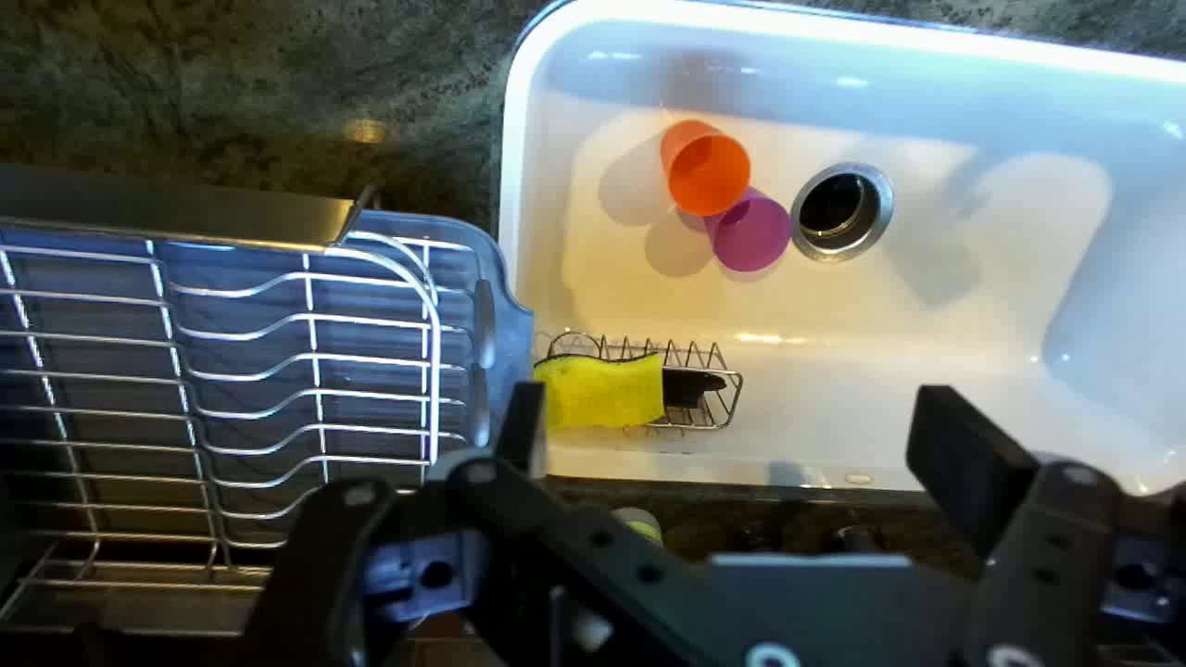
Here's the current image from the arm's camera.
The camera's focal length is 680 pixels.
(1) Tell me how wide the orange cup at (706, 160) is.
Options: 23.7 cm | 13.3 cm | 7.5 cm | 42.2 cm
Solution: 7.5 cm
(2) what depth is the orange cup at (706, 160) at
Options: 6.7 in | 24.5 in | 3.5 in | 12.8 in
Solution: 24.5 in
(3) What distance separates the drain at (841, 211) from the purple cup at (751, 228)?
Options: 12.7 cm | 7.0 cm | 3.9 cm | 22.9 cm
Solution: 12.7 cm
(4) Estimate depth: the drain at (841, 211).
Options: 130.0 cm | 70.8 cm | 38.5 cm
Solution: 70.8 cm
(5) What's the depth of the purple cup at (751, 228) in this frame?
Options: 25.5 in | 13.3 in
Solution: 25.5 in
